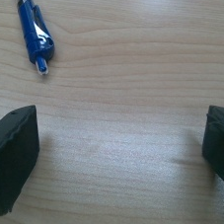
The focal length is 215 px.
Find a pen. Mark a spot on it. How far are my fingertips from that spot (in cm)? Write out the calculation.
Where the fingertips would meet: pixel (119, 117), depth ≈ 11.2 cm
Pen: pixel (33, 32), depth ≈ 12.9 cm
Forward = object depth - fingertip depth = 12.9 - 11.2 = 1.7 cm
Right of the fingertips ≈ -5.0 cm
Down from the fingertips ≈ -5.1 cm
Distance = √(forward² + right² + down²) = √(1.7² + (-5.0)² + (-5.1)²) = 7.3 cm
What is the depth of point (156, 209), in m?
0.093
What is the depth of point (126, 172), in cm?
10.0
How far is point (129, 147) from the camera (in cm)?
10.5
